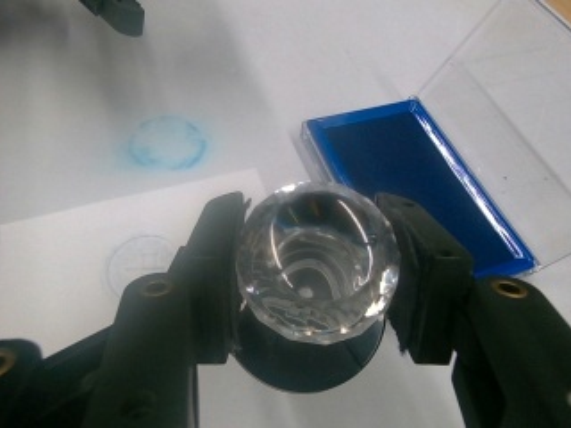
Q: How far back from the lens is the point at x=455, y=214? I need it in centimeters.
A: 22.6
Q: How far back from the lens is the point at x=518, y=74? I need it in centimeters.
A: 32.4
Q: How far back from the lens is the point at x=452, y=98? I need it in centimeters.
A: 30.0
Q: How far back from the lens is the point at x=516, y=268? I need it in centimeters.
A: 20.9
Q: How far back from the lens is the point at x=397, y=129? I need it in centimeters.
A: 25.6
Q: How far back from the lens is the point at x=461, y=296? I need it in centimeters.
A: 7.7
